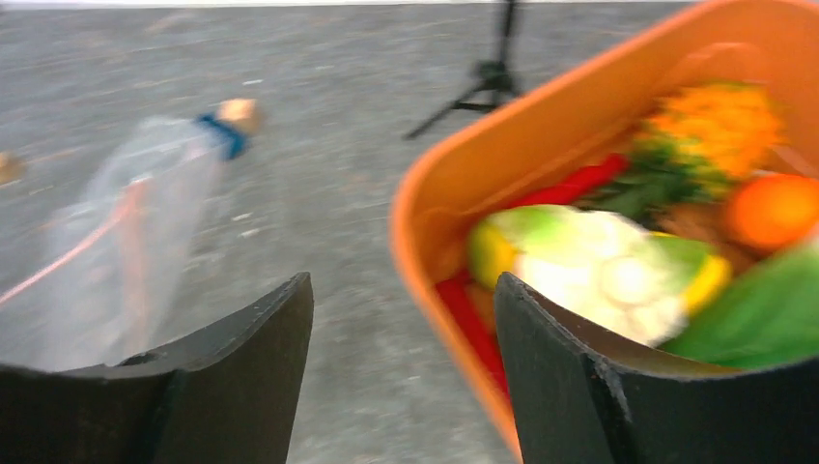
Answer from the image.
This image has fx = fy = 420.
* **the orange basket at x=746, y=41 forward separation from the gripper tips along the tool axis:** 26.3cm
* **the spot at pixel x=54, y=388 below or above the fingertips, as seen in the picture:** below
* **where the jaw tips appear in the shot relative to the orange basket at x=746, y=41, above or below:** below
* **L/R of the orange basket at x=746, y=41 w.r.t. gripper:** right
